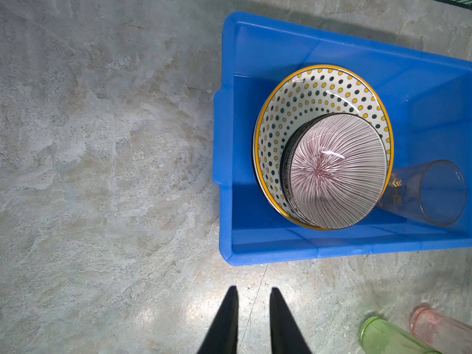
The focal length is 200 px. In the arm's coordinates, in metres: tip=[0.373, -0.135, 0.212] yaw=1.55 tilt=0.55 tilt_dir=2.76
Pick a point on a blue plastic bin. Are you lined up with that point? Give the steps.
Blue plastic bin: at (427, 86)
Spot straight below the gripper: (228, 241)
Gap right in the image ≈ 0.323 m
Gap up in the image ≈ 0.205 m
Image right, in the arm's axes = (cos(yaw), sin(yaw)) = (cos(1.55), sin(1.55)) = (0.021, 1.000)
Image up, in the arm's axes = (-sin(yaw), cos(yaw)) = (-1.000, 0.021)
Move = gap right × image right + gap up × image up = 0.323 × (0.021, 1.000) + 0.205 × (-1.000, 0.021) = (-0.198, 0.327) m
Target = tip + move = (0.373, -0.135) + (-0.198, 0.327) = (0.175, 0.192) m
Distance to move = √((-0.198)² + 0.327²) = 0.382 m
Lined up (within 0.02 m)? 0.382 ≥ 0.02, so no
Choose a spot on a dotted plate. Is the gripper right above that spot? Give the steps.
Dotted plate: at (320, 90)
Spot straight below the gripper: (228, 241)
Gap right in the image ≈ 0.134 m
Gap up in the image ≈ 0.180 m
Image right, in the arm's axes = (cos(yaw), sin(yaw)) = (cos(1.55), sin(1.55)) = (0.021, 1.000)
Image up, in the arm's axes = (-sin(yaw), cos(yaw)) = (-1.000, 0.021)
Move = gap right × image right + gap up × image up = 0.134 × (0.021, 1.000) + 0.180 × (-1.000, 0.021) = (-0.177, 0.138) m
Target = tip + move = (0.373, -0.135) + (-0.177, 0.138) = (0.196, 0.003) m
Distance to move = √((-0.177)² + 0.138²) = 0.224 m
Lined up (within 0.02 m)? 0.224 ≥ 0.02, so no
